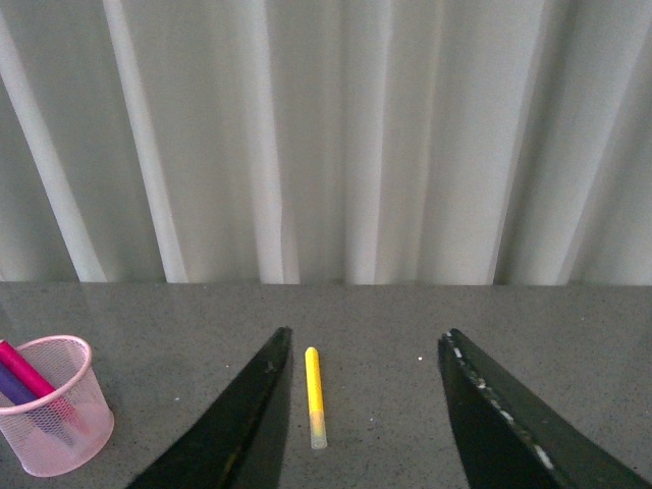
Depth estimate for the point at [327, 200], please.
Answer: The point at [327, 200] has a depth from the camera of 62.3 centimeters.
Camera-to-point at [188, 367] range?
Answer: Relative to the camera, the point at [188, 367] sits at a depth of 49.4 centimeters.
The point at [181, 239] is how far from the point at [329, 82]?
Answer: The estimated distance from the point at [181, 239] to the point at [329, 82] is 31.5 centimeters.
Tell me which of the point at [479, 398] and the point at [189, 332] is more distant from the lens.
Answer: As for the point at [479, 398] and the point at [189, 332], the farther away is the point at [189, 332].
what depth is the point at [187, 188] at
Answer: In camera coordinates, the point at [187, 188] has a depth of 58.5 centimeters.
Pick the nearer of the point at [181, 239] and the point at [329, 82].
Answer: For the point at [181, 239] versus the point at [329, 82], closer to the camera is the point at [329, 82].
